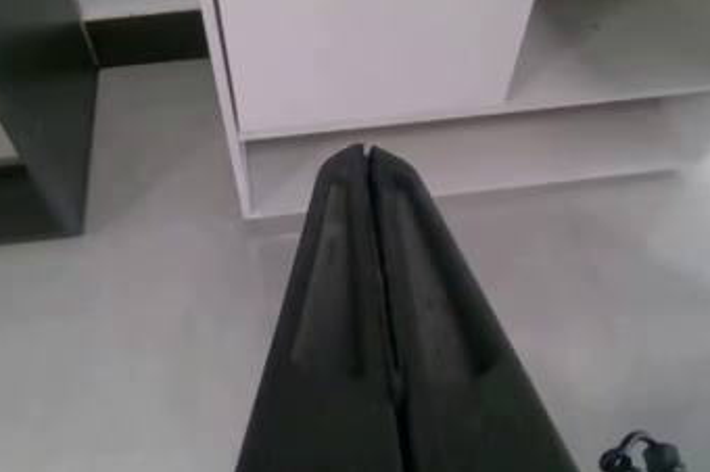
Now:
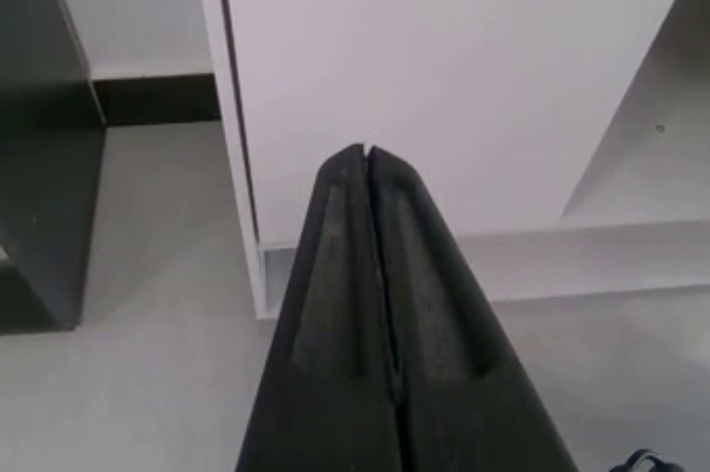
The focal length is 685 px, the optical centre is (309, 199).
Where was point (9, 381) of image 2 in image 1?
[22, 283]
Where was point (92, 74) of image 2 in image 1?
[84, 15]
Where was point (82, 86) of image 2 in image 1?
[75, 27]
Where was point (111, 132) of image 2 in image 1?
[103, 74]
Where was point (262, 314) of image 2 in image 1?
[247, 214]
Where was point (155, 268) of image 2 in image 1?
[150, 183]
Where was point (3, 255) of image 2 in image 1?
[14, 153]
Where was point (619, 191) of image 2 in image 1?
[558, 78]
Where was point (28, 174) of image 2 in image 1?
[33, 85]
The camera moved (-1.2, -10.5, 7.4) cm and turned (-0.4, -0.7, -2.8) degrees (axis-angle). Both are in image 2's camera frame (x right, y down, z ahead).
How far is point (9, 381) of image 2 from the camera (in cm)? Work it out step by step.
Same point in image 1: (22, 283)
Lens distortion: small
Without the rotation = (22, 283) rotated by (0.4, 0.7, 2.8) degrees = (28, 264)
Shift in y = 264 - 381 = -117 px
Pixels from centre = 264 - 199 = 65 px
Depth = (focal length * move down - pixels from centre * move ahead) / shift = (685 * (-10.5) - 65 * 7.4) / (-117) = (-7192.5 - 481) / (-117) = -7673.5 / (-117) = 65.6 cm
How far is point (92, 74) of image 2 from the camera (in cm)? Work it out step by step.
Same point in image 1: (84, 15)
Lens distortion: small
Without the rotation = (84, 15) rotated by (0.4, 0.7, 2.8) degrees = (102, 0)
Shift in y = 0 - 74 = -74 px
Pixels from centre = 0 - 199 = -199 px
Depth = (focal length * move down - pixels from centre * move ahead) / shift = (685 * (-10.5) - (-199) * 7.4) / (-74) = (-7192.5 - (-1472.6)) / (-74) = -5719.9 / (-74) = 77.3 cm
